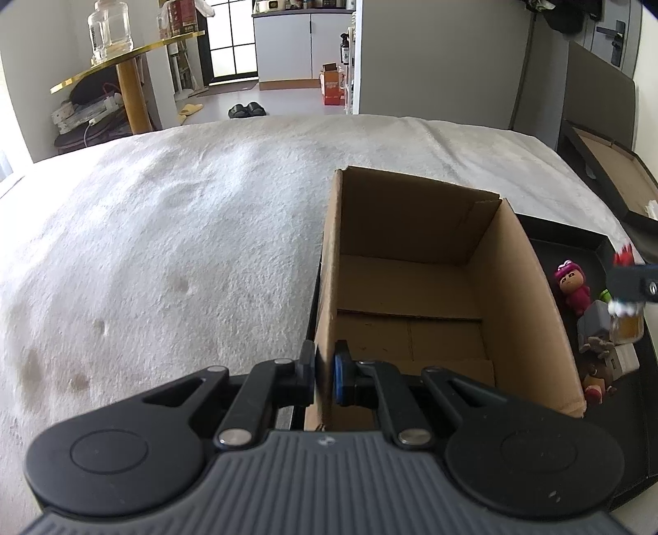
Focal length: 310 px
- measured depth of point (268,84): 2277 mm
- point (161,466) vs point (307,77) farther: Point (307,77)
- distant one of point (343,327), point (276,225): Point (276,225)
